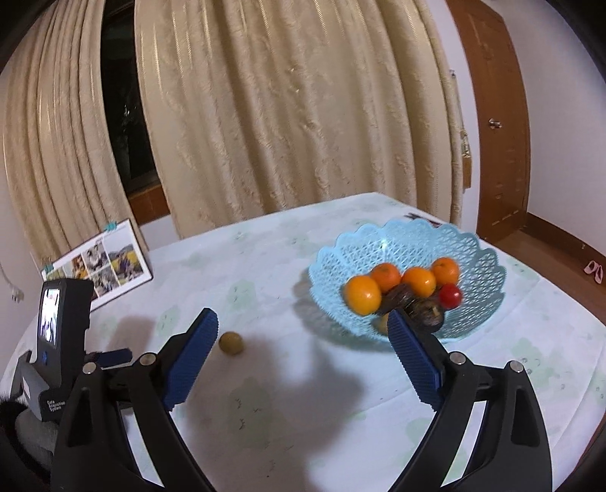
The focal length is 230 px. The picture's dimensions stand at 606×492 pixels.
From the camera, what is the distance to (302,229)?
48.2cm

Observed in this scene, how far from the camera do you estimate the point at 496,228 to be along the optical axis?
133.9cm

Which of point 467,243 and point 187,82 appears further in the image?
point 187,82

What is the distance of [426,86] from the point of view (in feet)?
2.106

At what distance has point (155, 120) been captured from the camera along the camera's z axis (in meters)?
0.527

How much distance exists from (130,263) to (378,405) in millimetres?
504

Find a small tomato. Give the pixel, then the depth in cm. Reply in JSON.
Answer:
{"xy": [450, 295], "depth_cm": 20.5}

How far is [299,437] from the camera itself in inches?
5.39

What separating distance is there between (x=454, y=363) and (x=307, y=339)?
0.185 m

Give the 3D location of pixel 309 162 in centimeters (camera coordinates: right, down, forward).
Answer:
(2.8, -27.7, 72.1)

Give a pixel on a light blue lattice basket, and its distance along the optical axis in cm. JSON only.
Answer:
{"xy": [379, 246], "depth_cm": 31.0}

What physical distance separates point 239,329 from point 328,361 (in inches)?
4.61

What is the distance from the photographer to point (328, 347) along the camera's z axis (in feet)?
0.711

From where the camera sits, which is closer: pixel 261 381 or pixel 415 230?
pixel 261 381

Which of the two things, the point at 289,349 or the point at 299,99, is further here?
the point at 299,99

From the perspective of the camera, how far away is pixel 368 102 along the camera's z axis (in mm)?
663

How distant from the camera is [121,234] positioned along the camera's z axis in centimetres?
39.0

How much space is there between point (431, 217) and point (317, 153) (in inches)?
16.06

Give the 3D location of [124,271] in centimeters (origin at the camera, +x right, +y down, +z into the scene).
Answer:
(-37.9, 5.1, 39.3)
